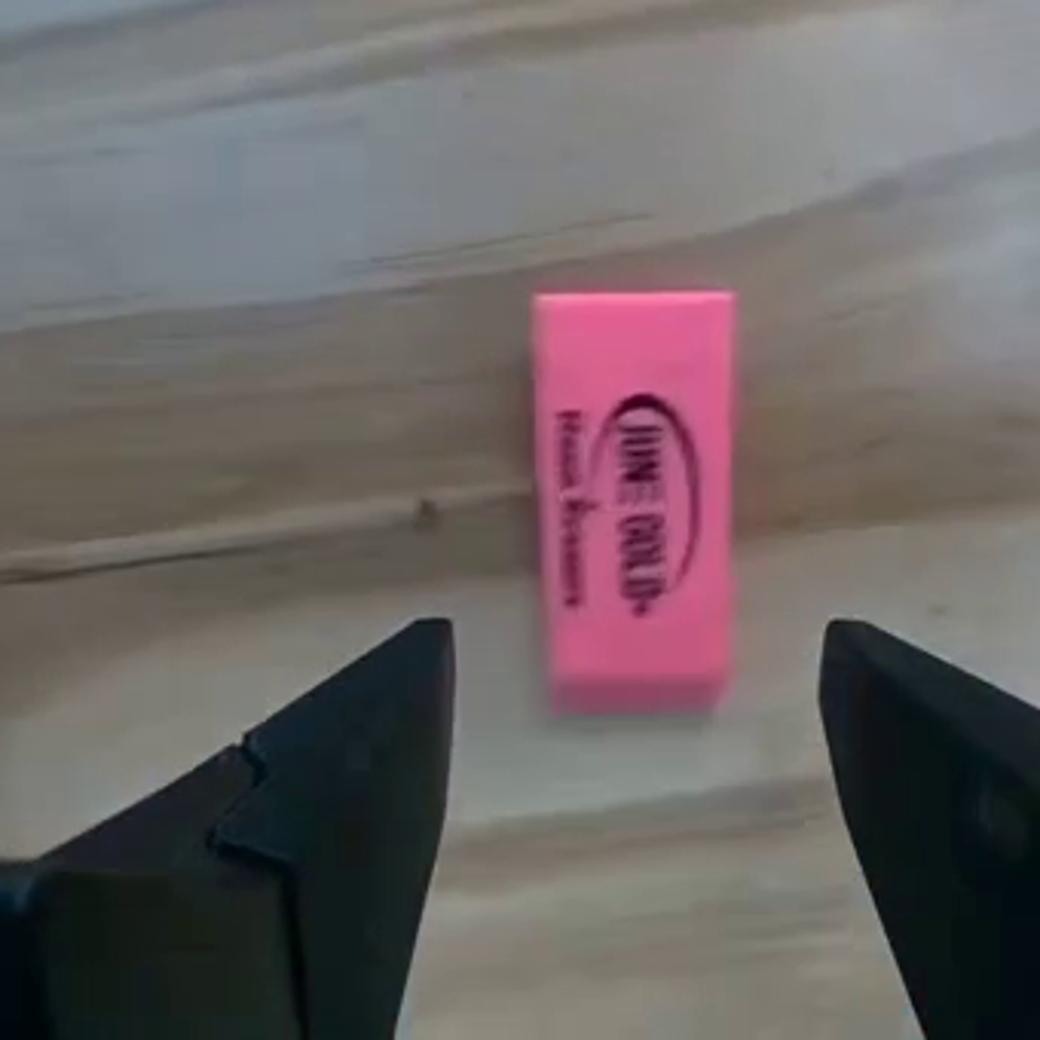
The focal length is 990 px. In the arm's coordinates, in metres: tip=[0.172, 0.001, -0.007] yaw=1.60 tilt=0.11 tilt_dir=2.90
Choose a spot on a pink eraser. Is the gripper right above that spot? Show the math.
Pink eraser: pixel (631, 350)
Going straight down, the gripper lands at: (651, 646)
Gap right in the image ≈ -0.002 m
Gap up in the image ≈ 0.035 m
Image right, in the arm's axes = (cos(yaw), sin(yaw)) = (cos(1.60), sin(1.60)) = (-0.029, 1.000)
Image up, in the arm's axes = (-sin(yaw), cos(yaw)) = (-1.000, -0.029)
Move = gap right · image right + gap up · image up = -0.002 · (-0.029, 1.000) + 0.035 · (-1.000, -0.029) = (-0.035, -0.003) m
New position = tip + move = (0.172, 0.001) + (-0.035, -0.003) = (0.137, -0.002) m
Length of the move = √((-0.035)² + (-0.003)²) = 0.035 m
Lined up (within 0.02 m)? 0.035 ≥ 0.02, so no
